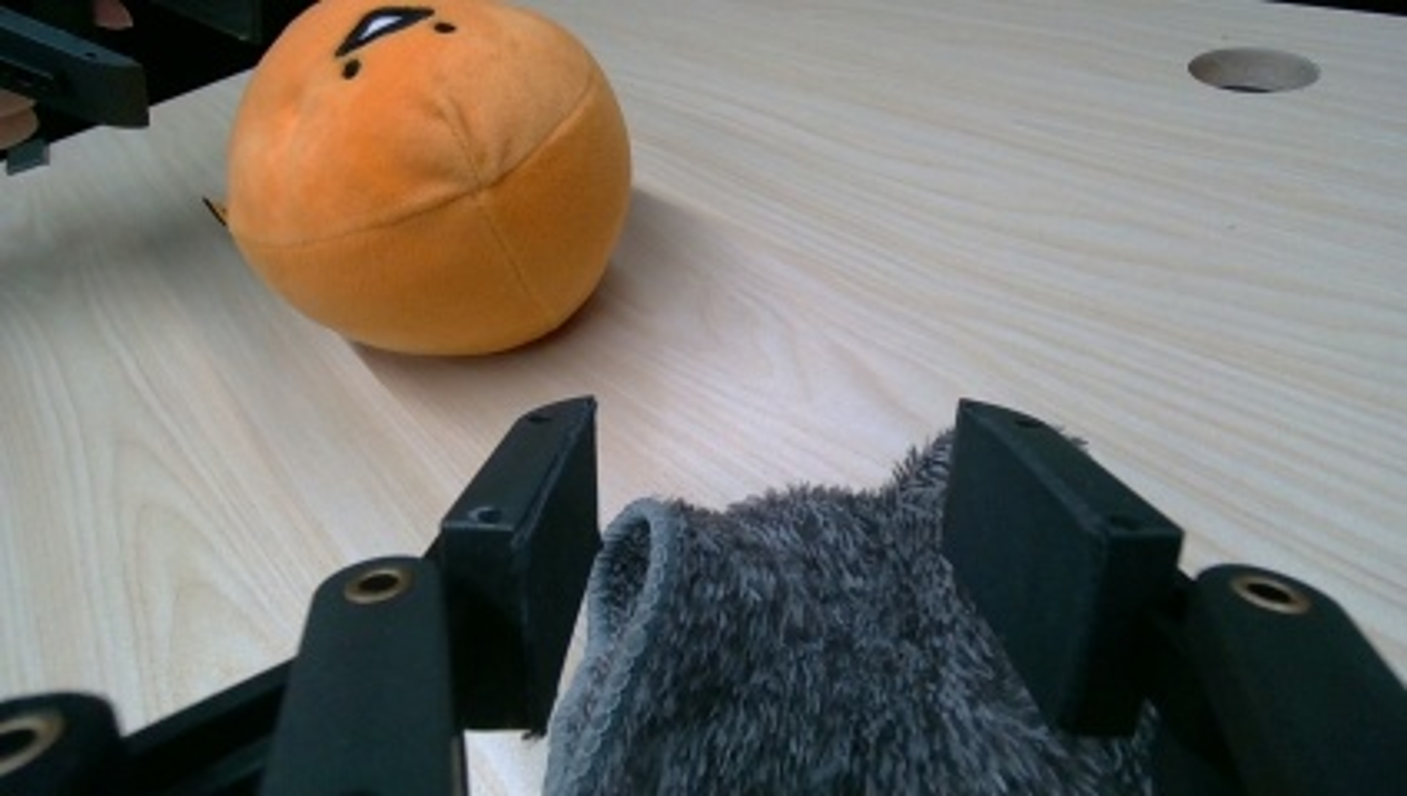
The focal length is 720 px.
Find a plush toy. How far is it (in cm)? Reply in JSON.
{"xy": [433, 144], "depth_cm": 18.6}
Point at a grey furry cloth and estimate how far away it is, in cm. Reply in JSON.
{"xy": [794, 671], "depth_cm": 12.7}
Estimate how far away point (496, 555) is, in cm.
6.7
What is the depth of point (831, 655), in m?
0.129
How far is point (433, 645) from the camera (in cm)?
5.6
